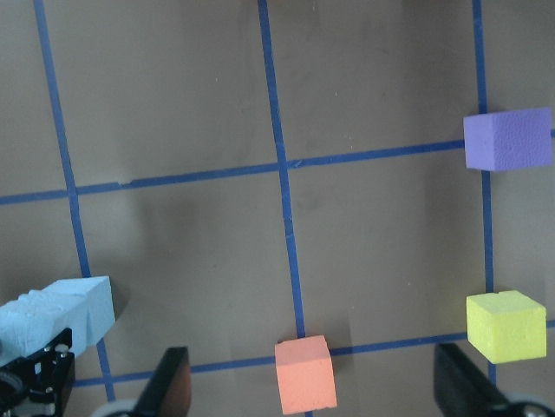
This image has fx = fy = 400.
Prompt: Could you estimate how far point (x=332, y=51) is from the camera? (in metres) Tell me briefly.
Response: From where the picture was taken, point (x=332, y=51) is about 0.450 m away.

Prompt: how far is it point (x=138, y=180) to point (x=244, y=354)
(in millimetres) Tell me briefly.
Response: Point (x=244, y=354) lies at a distance from point (x=138, y=180) of about 248 mm.

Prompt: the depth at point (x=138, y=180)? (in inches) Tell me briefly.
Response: The distance from the camera to point (x=138, y=180) is 18.3 in.

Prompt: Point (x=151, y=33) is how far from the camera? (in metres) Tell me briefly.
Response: Along the camera's viewing axis, point (x=151, y=33) is 0.443 m out.

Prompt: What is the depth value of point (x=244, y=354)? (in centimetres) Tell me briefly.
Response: The distance from the camera to point (x=244, y=354) is 50.0 cm.

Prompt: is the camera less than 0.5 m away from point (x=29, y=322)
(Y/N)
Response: Y

